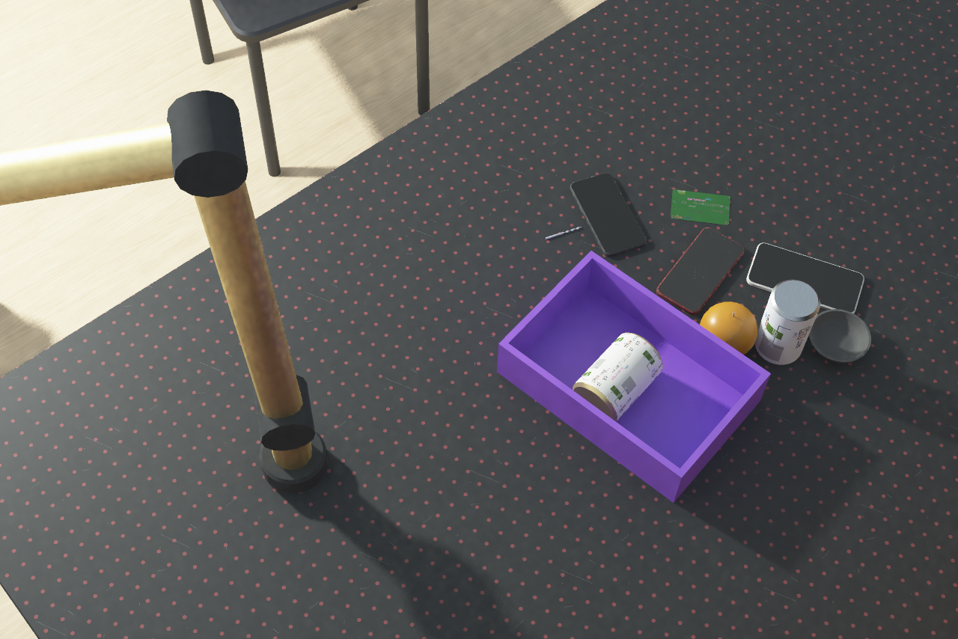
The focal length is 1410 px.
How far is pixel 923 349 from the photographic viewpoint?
196.7 centimetres

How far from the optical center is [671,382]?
192.7cm

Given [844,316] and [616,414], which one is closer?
[616,414]

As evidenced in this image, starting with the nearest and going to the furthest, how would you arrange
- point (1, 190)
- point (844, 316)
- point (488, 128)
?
point (1, 190) → point (844, 316) → point (488, 128)

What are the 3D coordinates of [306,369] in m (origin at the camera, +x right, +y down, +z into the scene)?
(-0.236, 0.068, 1.931)

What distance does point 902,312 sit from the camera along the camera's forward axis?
199.8 cm

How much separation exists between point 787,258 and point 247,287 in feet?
2.96

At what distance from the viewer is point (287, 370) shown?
5.305 ft

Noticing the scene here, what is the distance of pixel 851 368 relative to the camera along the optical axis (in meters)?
1.95

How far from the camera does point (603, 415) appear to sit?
1.82 m

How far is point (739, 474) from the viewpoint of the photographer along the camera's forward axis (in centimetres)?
185.8

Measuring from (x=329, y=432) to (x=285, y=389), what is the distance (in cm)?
25.0

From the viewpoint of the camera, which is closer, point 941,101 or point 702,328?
point 702,328

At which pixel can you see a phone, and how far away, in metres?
(608, 215), 2.069 metres

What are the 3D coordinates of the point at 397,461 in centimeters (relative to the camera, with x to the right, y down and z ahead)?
(-10.8, 18.7, 185.9)

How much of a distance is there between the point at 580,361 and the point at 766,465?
11.24 inches

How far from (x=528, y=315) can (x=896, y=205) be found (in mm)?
614

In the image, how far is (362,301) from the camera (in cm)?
199.1
